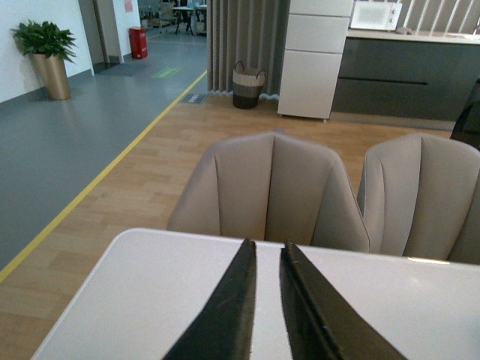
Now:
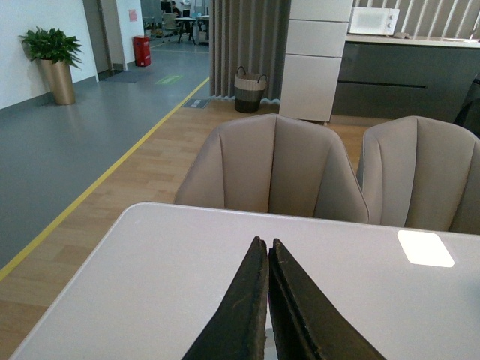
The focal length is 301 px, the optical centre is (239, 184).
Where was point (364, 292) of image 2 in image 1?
hidden
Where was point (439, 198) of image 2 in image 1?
[442, 218]
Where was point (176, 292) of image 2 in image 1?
[167, 338]
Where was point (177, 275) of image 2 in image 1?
[168, 317]
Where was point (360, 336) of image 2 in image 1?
on the gripper
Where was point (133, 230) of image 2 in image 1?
[123, 262]
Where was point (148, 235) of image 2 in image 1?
[139, 268]
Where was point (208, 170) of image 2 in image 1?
[203, 193]
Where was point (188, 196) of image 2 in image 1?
[182, 221]
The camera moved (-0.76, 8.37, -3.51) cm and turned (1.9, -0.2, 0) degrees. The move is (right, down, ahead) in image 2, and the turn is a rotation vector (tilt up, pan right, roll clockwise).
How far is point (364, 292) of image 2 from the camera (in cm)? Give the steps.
Same point in image 1: hidden, so can't triangulate
Estimated depth ≈ 53.2 cm
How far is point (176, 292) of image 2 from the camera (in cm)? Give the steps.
Same point in image 1: (167, 338)
Lens distortion: small
Corrected for the turn = (167, 338) rotated by (-1.9, 0.2, 0) degrees = (167, 351)
Parallax in y = 351 − 292 = 59 px
Pixels from centre = 351 − 184 = 167 px
Depth = (focal length × move down − pixels from centre × move ahead) / parallax = (301 × 8.37 − 167 × (-3.51)) / 59 = (2519.37 − (-586.17)) / 59 = 3105.54 / 59 = 52.6 cm
